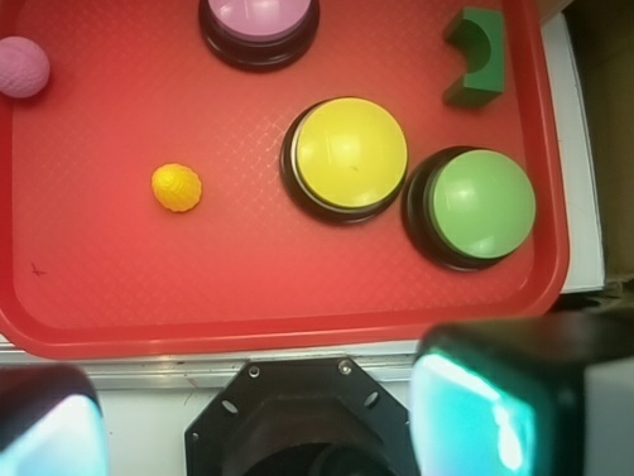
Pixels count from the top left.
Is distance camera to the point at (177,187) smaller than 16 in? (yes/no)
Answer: Yes.
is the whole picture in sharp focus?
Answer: no, the things at the bottom corners close to the camera are blurry, while the tray area is fairly clear.
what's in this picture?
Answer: a red tray seen from above with pink, yellow and green round buttons on black bases, a pink ball, a small yellow bumpy object and a green block with a curved cutout, with parts of a gripper at the bottom edge.
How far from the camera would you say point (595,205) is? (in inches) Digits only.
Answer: 13.2
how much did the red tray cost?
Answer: can't tell from the photo
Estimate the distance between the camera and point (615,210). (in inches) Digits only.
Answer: 12.9
